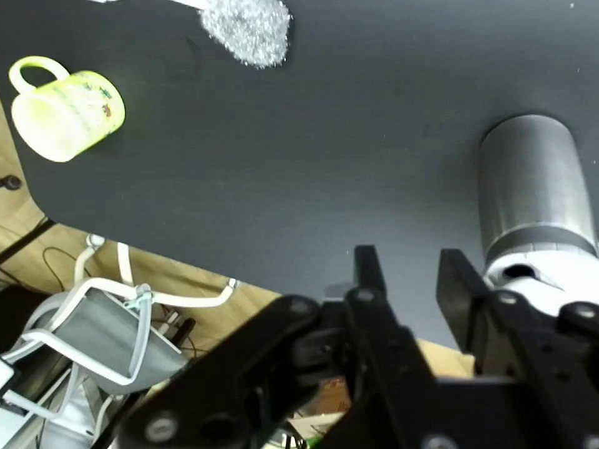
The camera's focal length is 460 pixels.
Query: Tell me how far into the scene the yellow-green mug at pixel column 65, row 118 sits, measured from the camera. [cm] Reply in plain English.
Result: I'd say 57.9 centimetres.
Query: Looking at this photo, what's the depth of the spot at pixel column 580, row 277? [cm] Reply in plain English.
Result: It's about 28.2 centimetres away.
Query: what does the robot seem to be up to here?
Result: the gripper is open over the edge of a dark table with a few household items on it, perhaps about to pick one up.
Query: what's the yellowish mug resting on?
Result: the dark tabletop
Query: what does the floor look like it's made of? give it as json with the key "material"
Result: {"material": "wood"}
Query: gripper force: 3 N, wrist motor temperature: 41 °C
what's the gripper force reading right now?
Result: the gripper force is reading 3 N.
